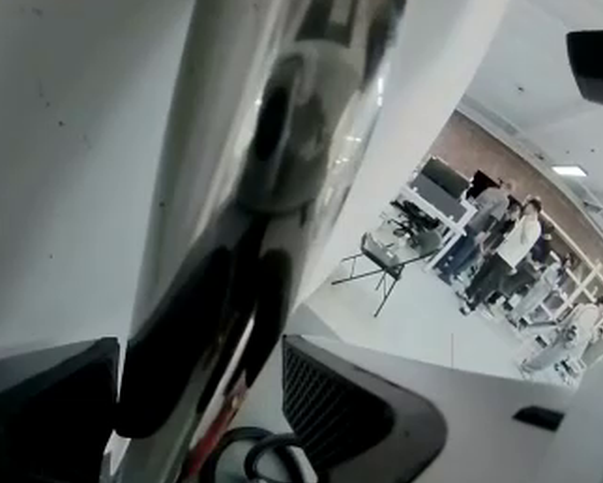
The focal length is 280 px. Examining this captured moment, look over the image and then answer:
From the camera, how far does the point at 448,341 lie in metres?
2.85

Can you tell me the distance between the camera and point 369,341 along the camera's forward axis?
219.4cm

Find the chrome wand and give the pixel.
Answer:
(289, 73)

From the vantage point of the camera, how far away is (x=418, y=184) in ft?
12.34

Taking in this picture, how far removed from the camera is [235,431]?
80.8 centimetres

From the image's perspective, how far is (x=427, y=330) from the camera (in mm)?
2787

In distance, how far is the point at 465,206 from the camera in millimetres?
3577

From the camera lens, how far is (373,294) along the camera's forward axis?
2.70 m
